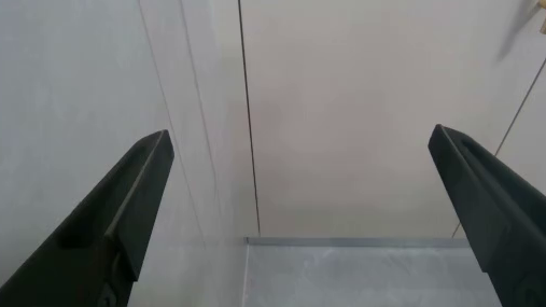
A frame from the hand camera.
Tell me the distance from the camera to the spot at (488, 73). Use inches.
The camera is 19.1 in from the spot at (488, 73).
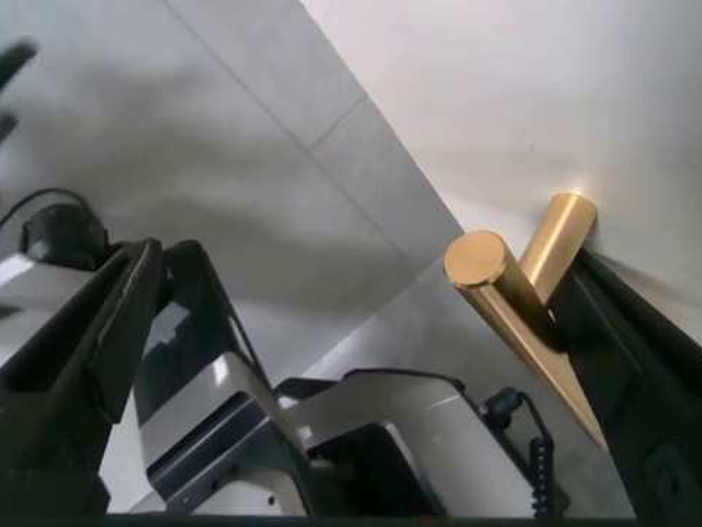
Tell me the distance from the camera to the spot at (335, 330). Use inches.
The camera is 40.5 in from the spot at (335, 330).
